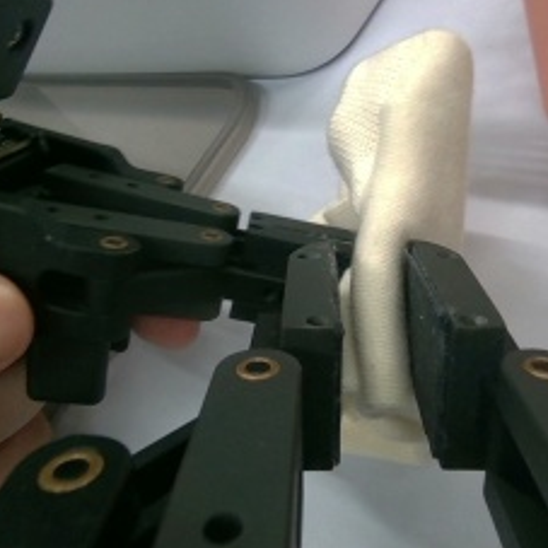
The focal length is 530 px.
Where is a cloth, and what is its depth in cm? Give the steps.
Pixel: (399, 121)
Edge pixels: (373, 454), (402, 43)
Size in the image = sqrt((402 - 373)^2 + (454 - 43)^2) = 412 px
Physical size ≈ 7.7 cm
Distance = focal length * physical size / size in the image = 530 * 7.7 / 412 = 9.9 cm
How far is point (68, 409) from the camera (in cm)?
18.8
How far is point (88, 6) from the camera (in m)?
0.261
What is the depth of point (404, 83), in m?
0.094
